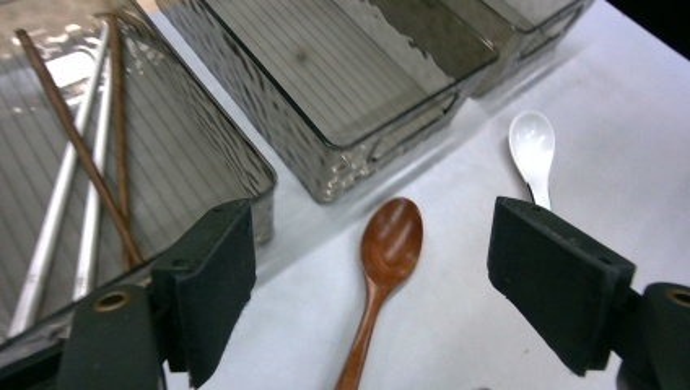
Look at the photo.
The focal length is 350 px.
From where the picture was taken, the point at 238,242 is about 8 cm away.
The point at 56,294 is at a depth of 20 cm.
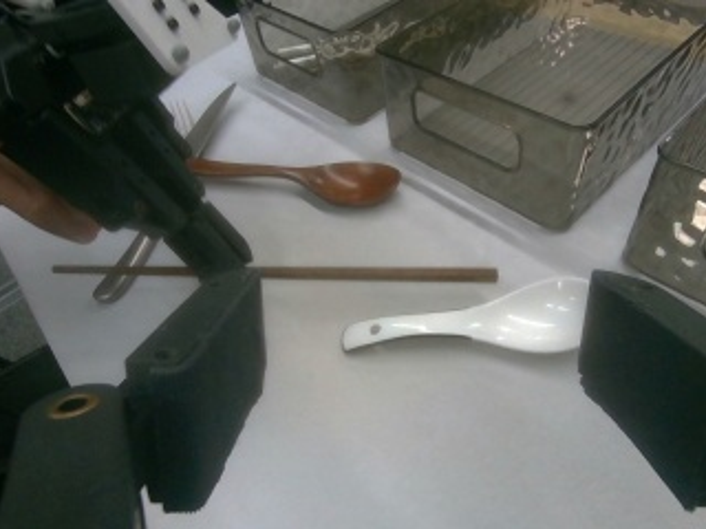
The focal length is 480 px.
From where the picture was taken, the point at 274,159 is about 38 cm away.
The point at 126,274 is at a depth of 32 cm.
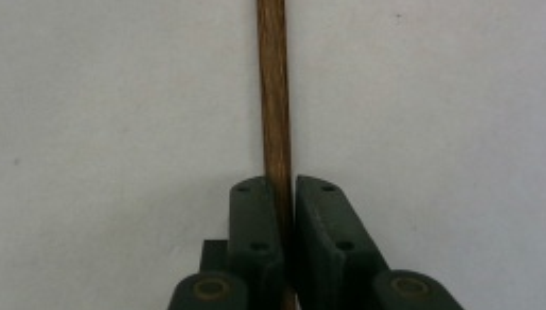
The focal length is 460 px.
From where the picture was taken, the point at 455,96 is about 12 cm away.
The wooden chopstick at 273,88 is at a depth of 11 cm.
